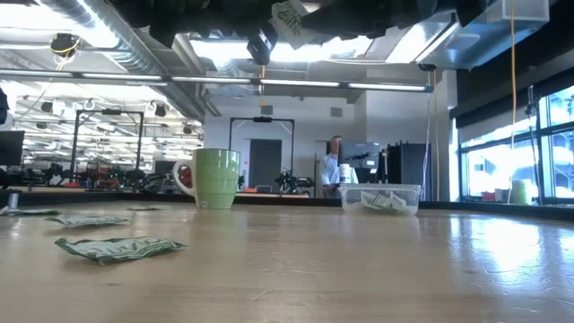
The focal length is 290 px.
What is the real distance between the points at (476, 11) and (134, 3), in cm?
42.4
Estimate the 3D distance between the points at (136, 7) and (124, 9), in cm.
1.6
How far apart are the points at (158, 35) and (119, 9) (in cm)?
5.4
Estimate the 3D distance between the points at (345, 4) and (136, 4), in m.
0.274
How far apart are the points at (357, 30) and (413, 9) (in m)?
0.074
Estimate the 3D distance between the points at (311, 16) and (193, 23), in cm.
16.0
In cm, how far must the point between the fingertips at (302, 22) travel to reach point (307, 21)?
0.7
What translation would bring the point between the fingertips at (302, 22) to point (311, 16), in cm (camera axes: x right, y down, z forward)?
1.0, -0.3, -0.7
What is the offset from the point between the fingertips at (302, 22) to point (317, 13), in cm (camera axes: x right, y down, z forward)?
1.6, -0.7, -0.9
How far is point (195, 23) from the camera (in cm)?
37.8
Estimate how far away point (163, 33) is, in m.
0.414
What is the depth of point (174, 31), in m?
0.417
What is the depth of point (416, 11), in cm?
26.1
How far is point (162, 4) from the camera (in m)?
0.385
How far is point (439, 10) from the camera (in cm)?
34.4
